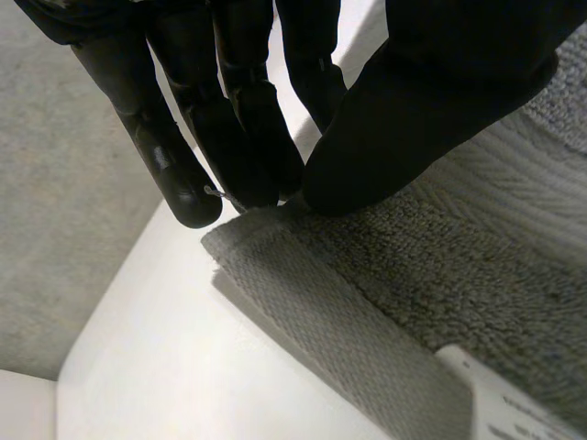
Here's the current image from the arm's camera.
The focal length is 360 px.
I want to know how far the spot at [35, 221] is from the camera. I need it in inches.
about 20.8 in
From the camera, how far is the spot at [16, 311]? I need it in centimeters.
about 53.4 cm
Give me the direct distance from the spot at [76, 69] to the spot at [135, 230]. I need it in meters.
about 0.258 m
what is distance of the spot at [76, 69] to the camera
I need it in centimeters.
about 52.7 cm
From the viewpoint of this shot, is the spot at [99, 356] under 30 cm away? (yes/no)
no
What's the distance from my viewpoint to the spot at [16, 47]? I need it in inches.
about 19.1 in
